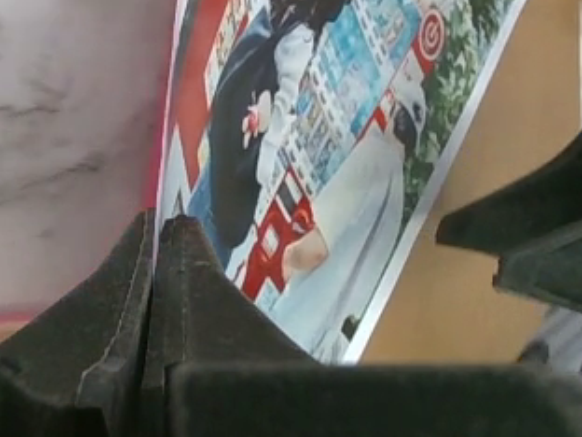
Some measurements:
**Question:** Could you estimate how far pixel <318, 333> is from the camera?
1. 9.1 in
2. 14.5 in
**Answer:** 2

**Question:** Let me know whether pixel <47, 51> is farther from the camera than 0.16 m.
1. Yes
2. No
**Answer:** 1

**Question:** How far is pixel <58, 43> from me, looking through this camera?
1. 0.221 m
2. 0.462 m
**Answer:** 1

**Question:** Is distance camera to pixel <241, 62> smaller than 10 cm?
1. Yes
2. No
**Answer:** 2

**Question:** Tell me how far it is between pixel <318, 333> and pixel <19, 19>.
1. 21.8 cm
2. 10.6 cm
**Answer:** 1

